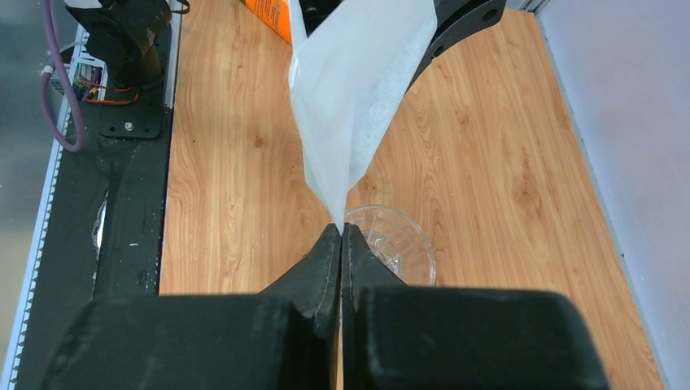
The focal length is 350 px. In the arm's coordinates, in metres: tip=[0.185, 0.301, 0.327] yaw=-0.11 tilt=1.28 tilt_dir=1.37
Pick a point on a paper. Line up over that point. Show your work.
Paper: pixel (358, 57)
Where the gripper would land: (266, 301)
Gap right in the image ≈ 0.002 m
Gap up in the image ≈ 0.063 m
Image right, in the arm's axes = (cos(yaw), sin(yaw)) = (cos(-0.11), sin(-0.11)) = (0.994, -0.110)
Image up, in the arm's axes = (-sin(yaw), cos(yaw)) = (0.110, 0.994)
Move = gap right × image right + gap up × image up = 0.002 × (0.994, -0.110) + 0.063 × (0.110, 0.994) = (0.009, 0.062) m
Target = tip + move = (0.185, 0.301) + (0.009, 0.062) = (0.194, 0.363) m
Length of the move = √(0.009² + 0.062²) = 0.063 m
Lined up before the move (within 0.02 m)? 0.063 ≥ 0.02, so no
